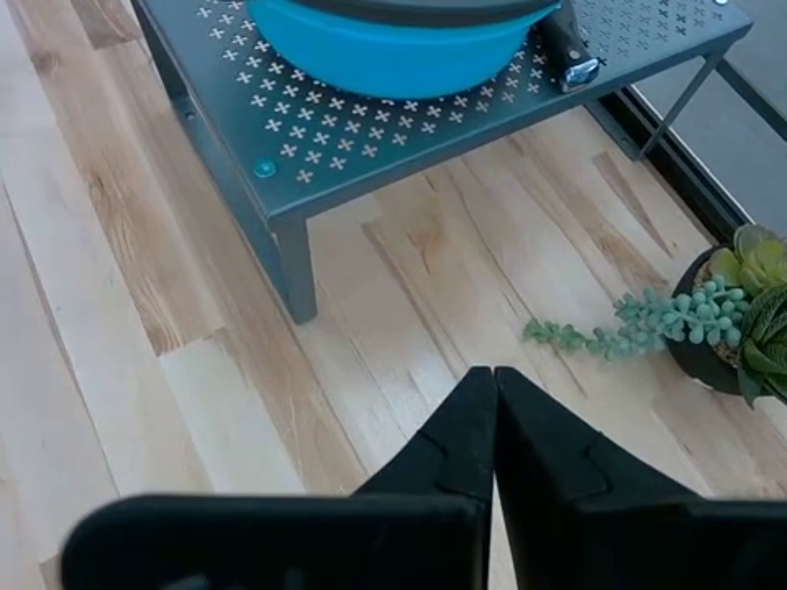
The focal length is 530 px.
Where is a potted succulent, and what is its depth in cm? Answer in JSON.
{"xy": [750, 333], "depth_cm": 30.5}
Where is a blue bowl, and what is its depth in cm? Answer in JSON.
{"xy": [379, 59], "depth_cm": 21.5}
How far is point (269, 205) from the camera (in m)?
0.227
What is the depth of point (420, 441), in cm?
7.2
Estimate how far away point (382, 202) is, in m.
0.396
